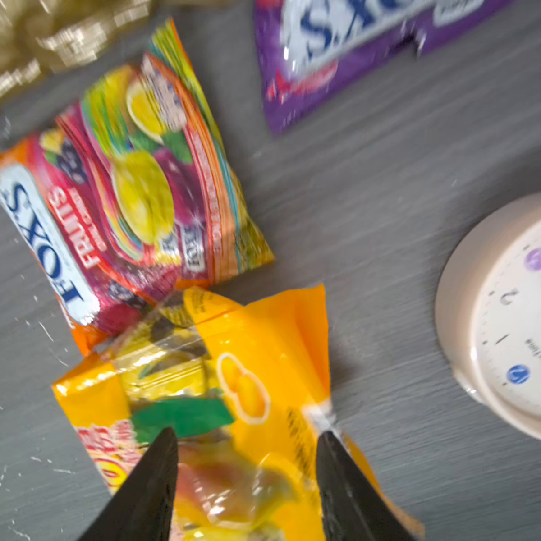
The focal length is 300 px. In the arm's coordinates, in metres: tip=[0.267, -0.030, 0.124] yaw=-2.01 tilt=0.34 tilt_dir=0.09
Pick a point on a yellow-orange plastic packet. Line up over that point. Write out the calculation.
Yellow-orange plastic packet: at (218, 369)
Spot straight below the gripper: (264, 394)
Offset right in the picture ≈ -0.020 m
Offset up in the picture ≈ 0.007 m
Picture right, in the arm's axes = (cos(yaw), sin(yaw)) = (cos(-2.01), sin(-2.01)) = (-0.425, -0.905)
Picture up, in the arm's axes = (-sin(yaw), cos(yaw)) = (0.905, -0.425)
Move = offset right × picture right + offset up × picture up = -0.020 × (-0.425, -0.905) + 0.007 × (0.905, -0.425) = (0.015, 0.015) m
New position = tip + move = (0.267, -0.030) + (0.015, 0.015) = (0.282, -0.015) m
Distance to move = √(0.015² + 0.015²) = 0.021 m
Lined up already (within 0.02 m)? 0.021 ≥ 0.02, so no
